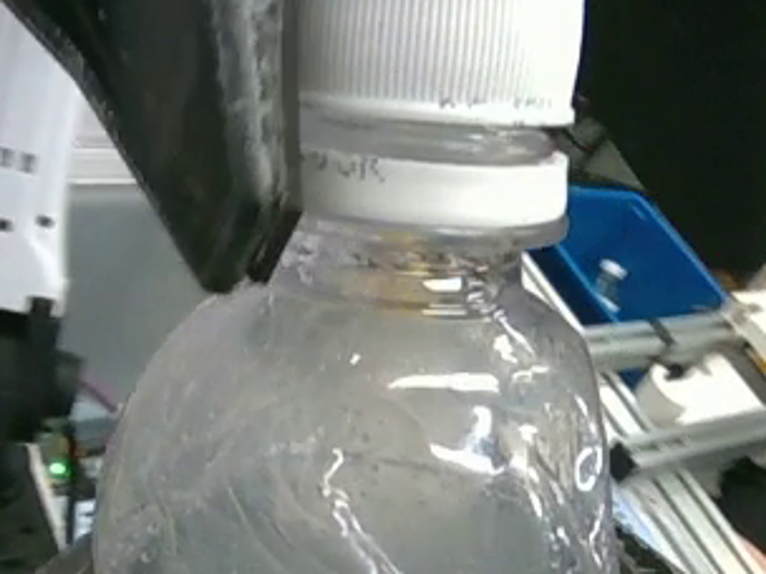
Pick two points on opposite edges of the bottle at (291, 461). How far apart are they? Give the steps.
Physical span ≈ 5.1 cm
Endpoints: (107, 461), (605, 461)
Apparent span = 605 - 107 = 498 px
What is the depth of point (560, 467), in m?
0.095
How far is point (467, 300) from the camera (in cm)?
9.3
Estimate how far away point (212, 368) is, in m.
0.098
